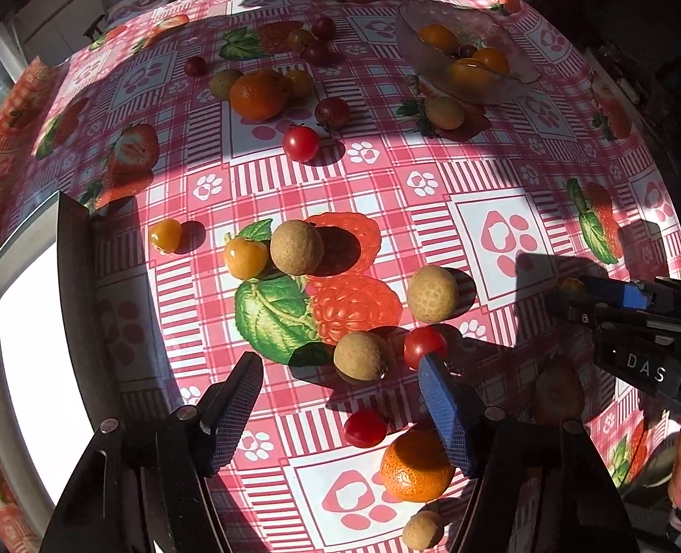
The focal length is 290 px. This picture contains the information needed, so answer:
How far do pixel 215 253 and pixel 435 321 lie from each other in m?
0.120

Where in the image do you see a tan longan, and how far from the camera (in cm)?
[362,356], 11.6 cm

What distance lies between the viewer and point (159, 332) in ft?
0.441

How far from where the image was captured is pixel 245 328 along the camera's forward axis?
0.138 m

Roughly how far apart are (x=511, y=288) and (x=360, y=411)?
0.113 metres

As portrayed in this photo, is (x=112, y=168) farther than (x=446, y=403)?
Yes

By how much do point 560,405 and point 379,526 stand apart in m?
0.140

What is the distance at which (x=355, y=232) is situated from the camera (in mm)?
153

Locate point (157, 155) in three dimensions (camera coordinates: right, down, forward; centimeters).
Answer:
(-13.0, -8.7, 16.0)

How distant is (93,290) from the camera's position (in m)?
0.135

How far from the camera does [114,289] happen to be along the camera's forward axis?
137 millimetres

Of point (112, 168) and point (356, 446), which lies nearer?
point (356, 446)

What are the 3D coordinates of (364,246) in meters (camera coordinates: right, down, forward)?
(0.013, -0.016, 0.152)

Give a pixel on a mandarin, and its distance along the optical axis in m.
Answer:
(418, 468), 0.100 m

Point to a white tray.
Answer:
[32,350]

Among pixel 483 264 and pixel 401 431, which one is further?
pixel 483 264

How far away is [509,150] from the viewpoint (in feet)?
0.579

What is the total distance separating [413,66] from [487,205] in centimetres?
12.7

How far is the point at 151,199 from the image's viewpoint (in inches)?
5.98

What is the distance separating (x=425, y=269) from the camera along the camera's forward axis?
13.2 cm

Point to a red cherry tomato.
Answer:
(424, 346)
